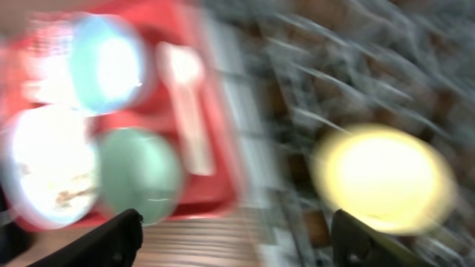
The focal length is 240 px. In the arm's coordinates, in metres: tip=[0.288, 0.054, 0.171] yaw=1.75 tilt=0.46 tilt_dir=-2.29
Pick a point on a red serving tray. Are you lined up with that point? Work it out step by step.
Red serving tray: at (208, 199)
Going straight down, the gripper lands at: (276, 162)
Offset right in the picture ≈ -0.091 m
Offset up in the picture ≈ -0.065 m
Picture right, in the arm's axes = (cos(yaw), sin(yaw)) = (cos(1.75), sin(1.75)) = (-0.178, 0.984)
Picture up, in the arm's axes = (-sin(yaw), cos(yaw)) = (-0.984, -0.178)
Move = offset right × picture right + offset up × picture up = -0.091 × (-0.178, 0.984) + (-0.065) × (-0.984, -0.178) = (0.080, -0.078) m
New position = tip + move = (0.288, 0.054) + (0.080, -0.078) = (0.368, -0.024) m
Distance to move = √(0.080² + (-0.078)²) = 0.112 m
Lined up (within 0.02 m)? 0.112 ≥ 0.02, so no
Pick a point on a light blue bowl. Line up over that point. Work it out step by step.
Light blue bowl: at (107, 61)
Going straight down, the gripper lands at: (276, 162)
Offset right in the picture ≈ -0.241 m
Offset up in the picture ≈ 0.114 m
Picture right, in the arm's axes = (cos(yaw), sin(yaw)) = (cos(1.75), sin(1.75)) = (-0.178, 0.984)
Picture up, in the arm's axes = (-sin(yaw), cos(yaw)) = (-0.984, -0.178)
Move = offset right × picture right + offset up × picture up = -0.241 × (-0.178, 0.984) + 0.114 × (-0.984, -0.178) = (-0.069, -0.257) m
New position = tip + move = (0.288, 0.054) + (-0.069, -0.257) = (0.219, -0.203) m
Distance to move = √((-0.069)² + (-0.257)²) = 0.266 m
Lined up already (within 0.02 m)? 0.266 ≥ 0.02, so no
